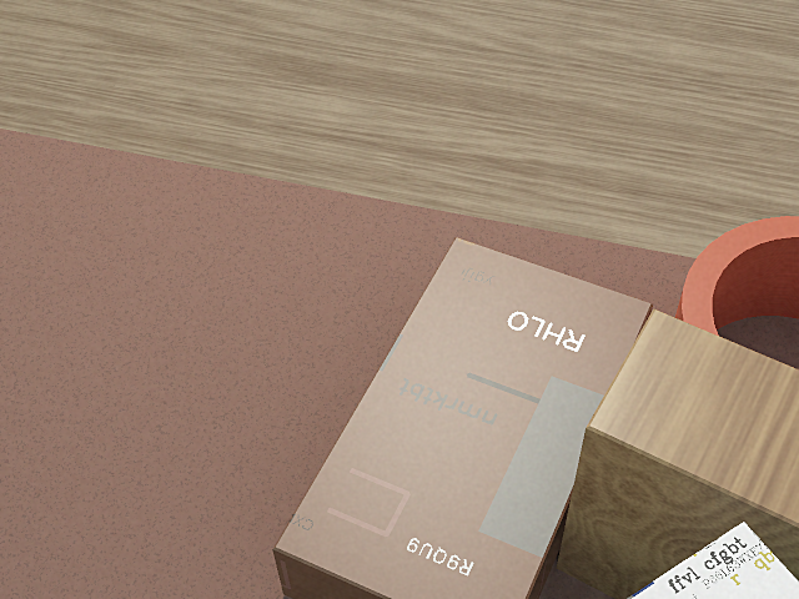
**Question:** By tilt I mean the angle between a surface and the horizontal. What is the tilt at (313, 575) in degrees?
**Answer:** 90

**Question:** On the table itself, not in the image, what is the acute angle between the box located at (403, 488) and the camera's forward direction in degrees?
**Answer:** 27

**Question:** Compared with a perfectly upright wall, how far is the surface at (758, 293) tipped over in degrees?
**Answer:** 0

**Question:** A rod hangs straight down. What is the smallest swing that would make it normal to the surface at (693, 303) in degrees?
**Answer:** 0

